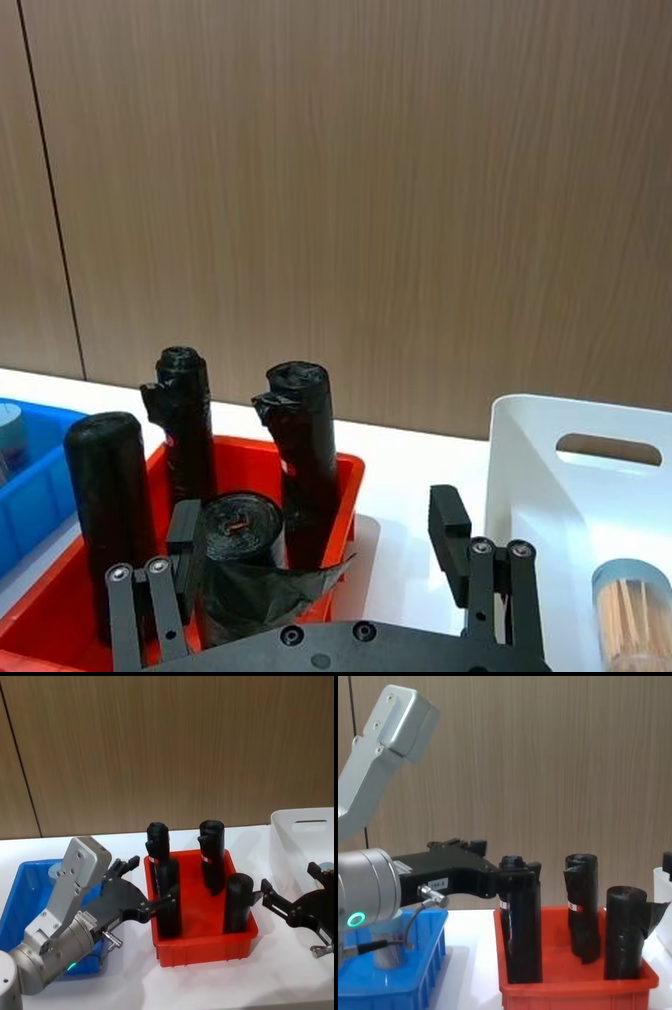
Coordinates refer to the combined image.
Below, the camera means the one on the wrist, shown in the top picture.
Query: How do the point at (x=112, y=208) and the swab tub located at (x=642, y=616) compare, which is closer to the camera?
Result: swab tub located at (x=642, y=616)
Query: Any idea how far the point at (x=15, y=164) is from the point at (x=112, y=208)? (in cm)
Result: 13.8
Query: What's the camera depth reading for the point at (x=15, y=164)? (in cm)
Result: 64.2
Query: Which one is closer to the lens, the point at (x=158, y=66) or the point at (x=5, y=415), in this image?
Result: point at (x=5, y=415)
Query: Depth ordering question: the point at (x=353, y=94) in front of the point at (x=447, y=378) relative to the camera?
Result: Yes.
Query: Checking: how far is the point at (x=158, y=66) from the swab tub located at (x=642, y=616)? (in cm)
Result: 63.1
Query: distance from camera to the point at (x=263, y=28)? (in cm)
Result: 52.8
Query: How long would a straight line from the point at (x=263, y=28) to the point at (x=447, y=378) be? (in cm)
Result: 40.2
